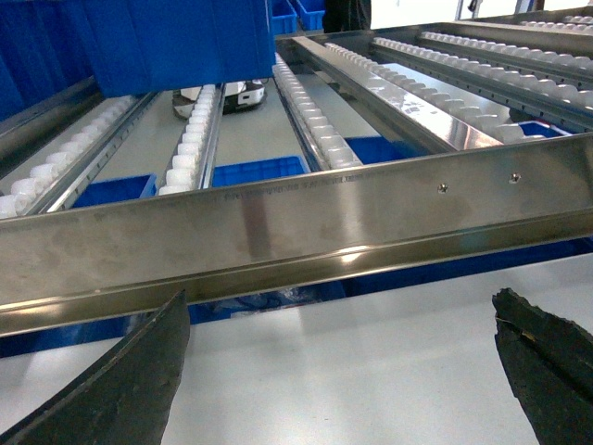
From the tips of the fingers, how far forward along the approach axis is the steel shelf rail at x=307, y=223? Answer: Roughly 6.1 inches ahead of the tips.
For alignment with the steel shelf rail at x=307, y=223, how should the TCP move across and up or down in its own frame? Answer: The gripper should go 0.2 inches left and 2.4 inches down.
